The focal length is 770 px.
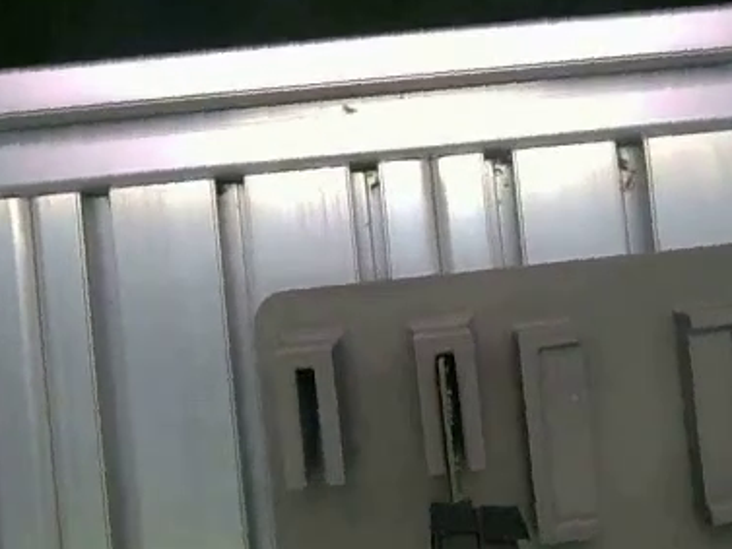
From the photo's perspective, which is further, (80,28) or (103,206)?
(80,28)

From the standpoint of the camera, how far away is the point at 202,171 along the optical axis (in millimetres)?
232

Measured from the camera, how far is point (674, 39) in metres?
0.221

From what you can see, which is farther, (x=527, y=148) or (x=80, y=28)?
(x=80, y=28)

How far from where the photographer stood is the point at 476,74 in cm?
22.5

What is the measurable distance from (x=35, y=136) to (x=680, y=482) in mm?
213

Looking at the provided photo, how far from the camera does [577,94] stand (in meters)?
0.225

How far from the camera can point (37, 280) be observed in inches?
9.22

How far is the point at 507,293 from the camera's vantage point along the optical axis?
0.219 m

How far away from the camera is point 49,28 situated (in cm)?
106.7

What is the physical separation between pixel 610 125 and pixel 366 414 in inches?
4.39

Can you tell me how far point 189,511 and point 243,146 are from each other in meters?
0.108

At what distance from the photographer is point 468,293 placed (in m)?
0.219

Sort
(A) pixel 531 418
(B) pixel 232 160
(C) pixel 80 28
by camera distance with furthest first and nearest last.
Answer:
(C) pixel 80 28 > (B) pixel 232 160 > (A) pixel 531 418

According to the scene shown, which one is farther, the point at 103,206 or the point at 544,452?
the point at 103,206

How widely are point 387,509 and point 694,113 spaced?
0.484 ft

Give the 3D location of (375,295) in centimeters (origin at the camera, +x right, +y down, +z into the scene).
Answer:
(0.3, 0.6, 22.1)

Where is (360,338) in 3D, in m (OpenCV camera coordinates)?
(-0.001, 0.018, 0.221)

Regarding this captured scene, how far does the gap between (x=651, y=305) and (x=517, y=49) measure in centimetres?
8.5

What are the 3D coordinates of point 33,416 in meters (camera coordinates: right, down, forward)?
(-0.097, 0.041, 0.234)

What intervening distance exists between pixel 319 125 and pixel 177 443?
10.3cm

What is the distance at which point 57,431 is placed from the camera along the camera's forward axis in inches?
9.21

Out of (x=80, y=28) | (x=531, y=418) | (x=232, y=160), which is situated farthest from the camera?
(x=80, y=28)
